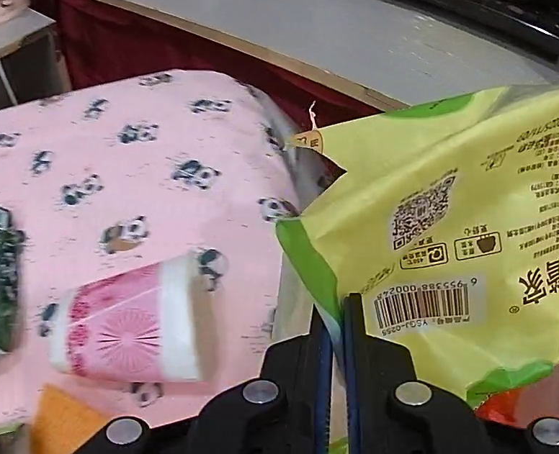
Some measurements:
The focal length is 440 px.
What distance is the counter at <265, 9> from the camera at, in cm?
I'd estimate 48.8 cm.
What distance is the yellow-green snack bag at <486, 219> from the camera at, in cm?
I'd estimate 12.6 cm.
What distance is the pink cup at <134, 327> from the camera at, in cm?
I'd estimate 21.3 cm.
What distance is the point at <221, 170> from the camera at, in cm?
I'd estimate 33.9 cm.
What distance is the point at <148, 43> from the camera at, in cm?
I'd estimate 61.6 cm.
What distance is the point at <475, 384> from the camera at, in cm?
I'd estimate 13.5 cm.
